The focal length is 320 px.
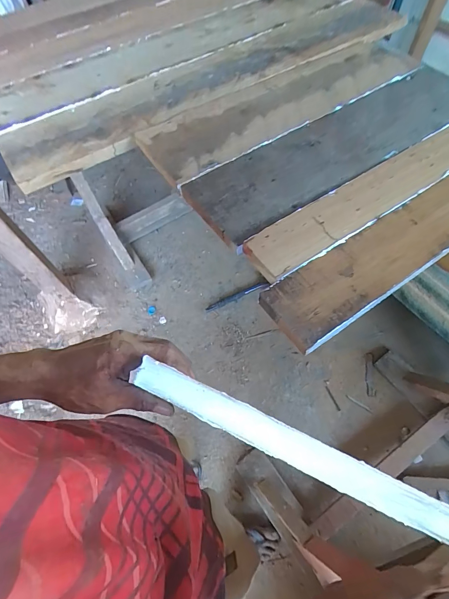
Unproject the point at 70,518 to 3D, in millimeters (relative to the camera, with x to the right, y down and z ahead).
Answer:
(-115, 164, 242)

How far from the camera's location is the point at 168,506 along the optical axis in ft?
1.177

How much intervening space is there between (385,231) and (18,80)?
3.257 ft

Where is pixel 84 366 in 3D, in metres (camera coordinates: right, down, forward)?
(-0.131, 0.063, 0.303)

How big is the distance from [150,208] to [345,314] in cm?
138.0

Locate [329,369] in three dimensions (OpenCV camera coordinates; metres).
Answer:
(0.432, 0.288, 1.325)

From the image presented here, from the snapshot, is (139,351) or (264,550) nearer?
(139,351)

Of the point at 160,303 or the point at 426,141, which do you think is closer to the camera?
the point at 426,141

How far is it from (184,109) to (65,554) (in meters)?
0.766

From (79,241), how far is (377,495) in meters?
1.764

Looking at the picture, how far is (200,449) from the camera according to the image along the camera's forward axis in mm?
1218

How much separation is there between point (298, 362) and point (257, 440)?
3.662 ft

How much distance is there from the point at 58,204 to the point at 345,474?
206.5 cm

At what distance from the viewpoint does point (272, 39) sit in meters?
0.894

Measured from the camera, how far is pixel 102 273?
5.304 feet

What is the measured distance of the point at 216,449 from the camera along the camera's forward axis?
1.200m

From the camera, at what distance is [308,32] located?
36.21 inches

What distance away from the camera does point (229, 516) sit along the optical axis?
2.441 ft

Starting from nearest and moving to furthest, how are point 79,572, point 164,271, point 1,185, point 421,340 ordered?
point 79,572 < point 421,340 < point 164,271 < point 1,185

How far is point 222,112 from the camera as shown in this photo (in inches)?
28.29

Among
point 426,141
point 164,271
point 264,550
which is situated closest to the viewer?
point 426,141

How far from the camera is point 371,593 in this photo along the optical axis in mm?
279
